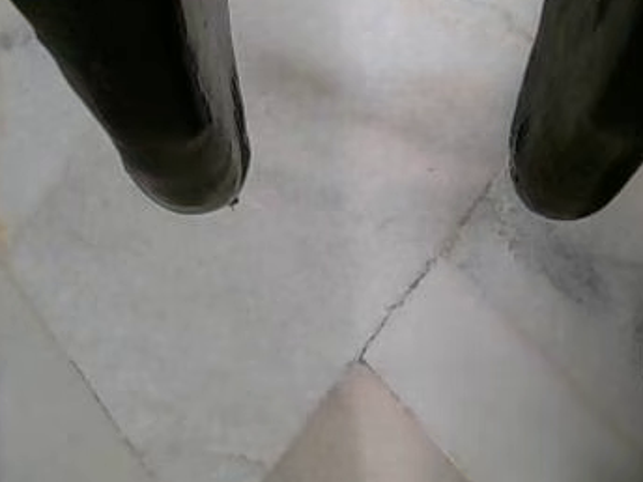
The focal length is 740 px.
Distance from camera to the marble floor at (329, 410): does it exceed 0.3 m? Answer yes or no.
yes
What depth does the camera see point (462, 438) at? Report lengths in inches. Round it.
23 in
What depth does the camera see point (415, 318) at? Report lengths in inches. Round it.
24 in
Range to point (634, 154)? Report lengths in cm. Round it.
8 cm
